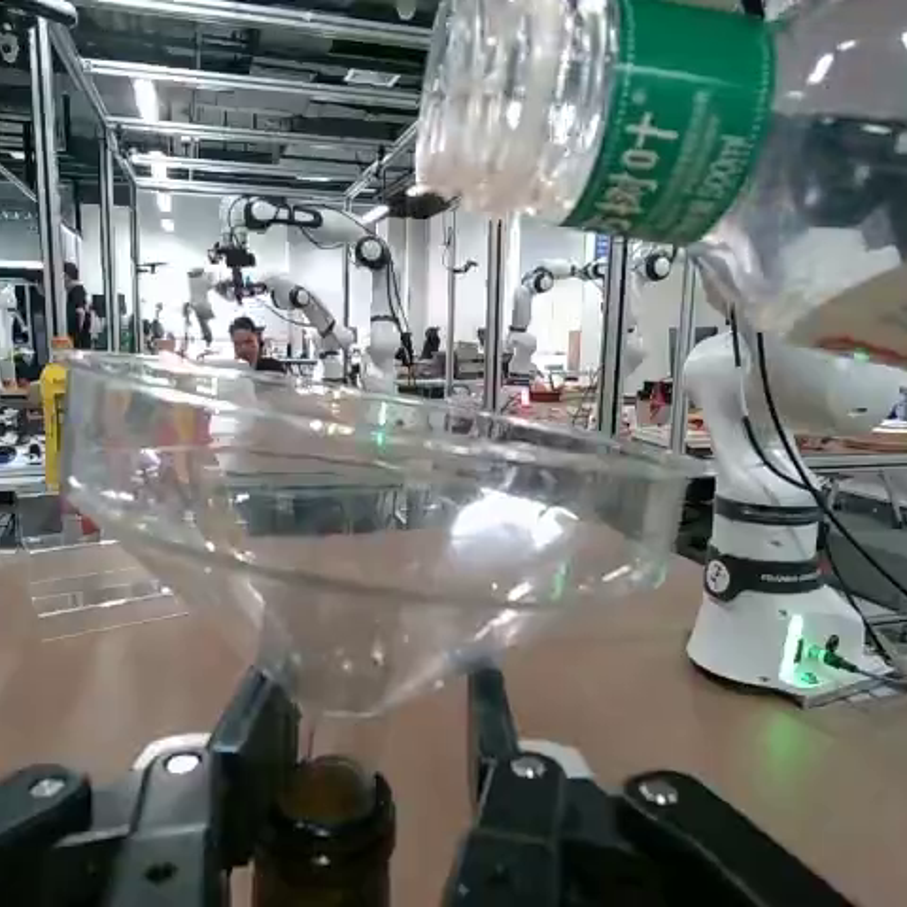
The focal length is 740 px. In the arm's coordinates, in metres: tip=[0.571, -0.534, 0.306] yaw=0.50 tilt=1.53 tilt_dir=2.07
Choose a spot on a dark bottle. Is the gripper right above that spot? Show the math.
Dark bottle: pixel (325, 849)
Where the gripper would land: (380, 779)
Gap right in the image ≈ -0.010 m
Gap up in the image ≈ -0.017 m
Image right, in the arm's axes = (cos(yaw), sin(yaw)) = (cos(0.50), sin(0.50)) = (0.878, 0.479)
Image up, in the arm's axes = (-sin(yaw), cos(yaw)) = (-0.479, 0.878)
Move = gap right * image right + gap up * image up = -0.010 * (0.878, 0.479) + (-0.017) * (-0.479, 0.878) = (-0.001, -0.020) m
Target = tip + move = (0.571, -0.534) + (-0.001, -0.020) = (0.570, -0.554) m
Distance to move = sqrt((-0.001)^2 + (-0.020)^2) = 0.02002 m
Lined up (within 0.02 m)? 0.02002 >= 0.02, so no
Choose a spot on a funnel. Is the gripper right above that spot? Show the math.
Funnel: pixel (371, 539)
Where the gripper would land: (380, 779)
Gap right in the image ≈ 0.002 m
Gap up in the image ≈ -0.043 m (as if seen from straight overhead; perspective puts the point's pixel above the landing spot)
Image right, in the arm's axes = (cos(yaw), sin(yaw)) = (cos(0.50), sin(0.50)) = (0.878, 0.479)
Image up, in the arm's axes = (-sin(yaw), cos(yaw)) = (-0.479, 0.878)
Move = gap right * image right + gap up * image up = 0.002 * (0.878, 0.479) + (-0.043) * (-0.479, 0.878) = (0.022, -0.037) m
Target = tip + move = (0.571, -0.534) + (0.022, -0.037) = (0.593, -0.571) m
Distance to move = sqrt(0.022^2 + (-0.037)^2) = 0.043 m
Lined up (within 0.02 m)? 0.043 >= 0.02, so no
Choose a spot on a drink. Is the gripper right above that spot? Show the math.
Drink: pixel (828, 150)
Where the gripper would land: (380, 779)
Gap right in the image ≈ 0.114 m
Gap up in the image ≈ 0.059 m
Image right, in the arm's axes = (cos(yaw), sin(yaw)) = (cos(0.50), sin(0.50)) = (0.878, 0.479)
Image up, in the arm's axes = (-sin(yaw), cos(yaw)) = (-0.479, 0.878)
Move = gap right * image right + gap up * image up = 0.114 * (0.878, 0.479) + 0.059 * (-0.479, 0.878) = (0.072, 0.106) m
Target = tip + move = (0.571, -0.534) + (0.072, 0.106) = (0.643, -0.428) m
Distance to move = sqrt(0.072^2 + 0.106^2) = 0.128 m
Lined up (within 0.02 m)? 0.128 >= 0.02, so no
